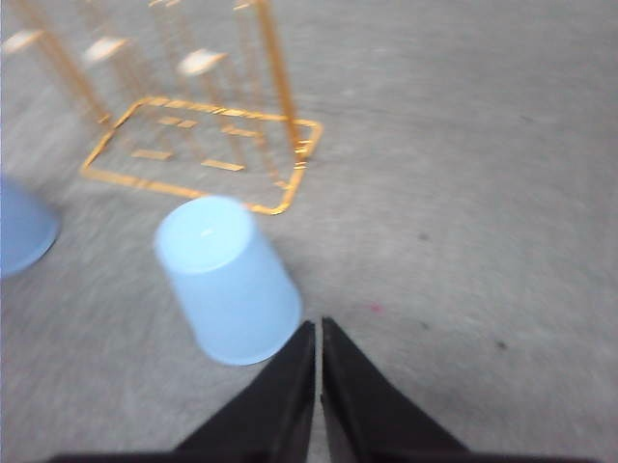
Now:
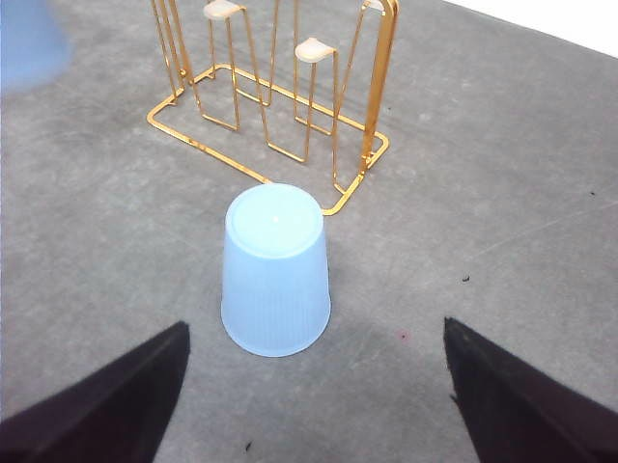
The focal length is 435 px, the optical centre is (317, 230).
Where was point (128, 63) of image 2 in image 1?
[53, 123]
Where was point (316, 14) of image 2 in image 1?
[224, 24]
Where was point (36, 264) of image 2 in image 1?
[8, 341]
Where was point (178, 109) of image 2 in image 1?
[110, 154]
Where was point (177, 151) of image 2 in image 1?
[118, 194]
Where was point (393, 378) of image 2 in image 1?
[373, 349]
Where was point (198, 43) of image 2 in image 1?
[116, 85]
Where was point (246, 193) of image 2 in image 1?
[172, 215]
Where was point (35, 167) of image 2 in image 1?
out of view
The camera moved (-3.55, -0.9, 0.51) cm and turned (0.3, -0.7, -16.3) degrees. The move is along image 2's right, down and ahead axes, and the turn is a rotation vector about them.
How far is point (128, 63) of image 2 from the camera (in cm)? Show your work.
Same point in image 1: (53, 123)
Lens distortion: small
Without the rotation = (53, 123) rotated by (-0.3, 0.7, 16.3) degrees = (100, 58)
Shift in x = 100 - 128 = -28 px
Pixels from centre = 100 - 317 = -217 px
Depth = (focal length × move right - pixels from centre × move ahead) / shift = (435 × (-3.55) - (-217) × 0.51) / (-28) = (-1544.25 - (-110.67)) / (-28) = -1433.58 / (-28) = 51.2 cm
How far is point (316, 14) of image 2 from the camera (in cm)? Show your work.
Same point in image 1: (224, 24)
Lens distortion: small
Without the rotation = (224, 24) rotated by (-0.3, 0.7, 16.3) degrees = (291, 10)
Shift in x = 291 - 316 = -25 px
Pixels from centre = 291 - 317 = -26 px
Depth = (focal length × move right - pixels from centre × move ahead) / shift = (435 × (-3.55) - (-26) × 0.51) / (-25) = (-1544.25 - (-13.26)) / (-25) = -1530.99 / (-25) = 61.2 cm
